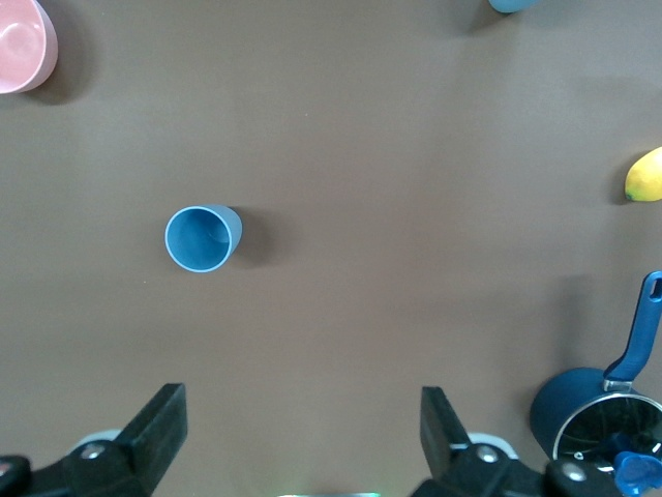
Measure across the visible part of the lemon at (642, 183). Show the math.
Physical size ≈ 5.8 cm
Opposite edges: (642, 156), (642, 201)
Apparent size = 201 − 156 = 45 px
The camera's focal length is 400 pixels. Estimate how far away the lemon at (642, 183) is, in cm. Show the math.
Depth = focal length × physical size / apparent size = 400 × 5.8 / 45 = 51.6 cm
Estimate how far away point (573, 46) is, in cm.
51.2
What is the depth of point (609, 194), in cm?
55.1
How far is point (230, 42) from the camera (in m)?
0.518
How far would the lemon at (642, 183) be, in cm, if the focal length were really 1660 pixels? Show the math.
Depth = focal length × physical size / apparent size = 1660 × 5.8 / 45 = 214.0 cm
